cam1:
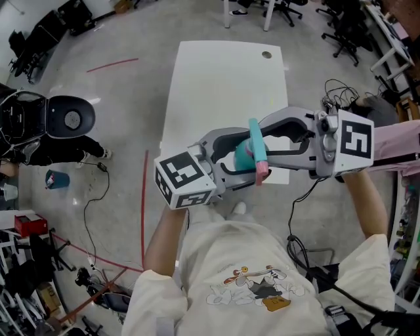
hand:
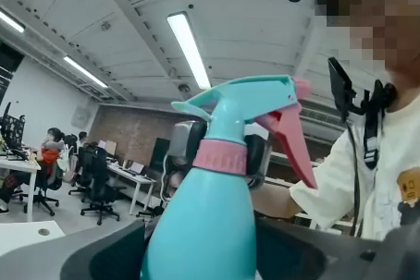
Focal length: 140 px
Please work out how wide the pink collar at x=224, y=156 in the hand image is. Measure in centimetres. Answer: 1.7
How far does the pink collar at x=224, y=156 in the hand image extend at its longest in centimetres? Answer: 3.0
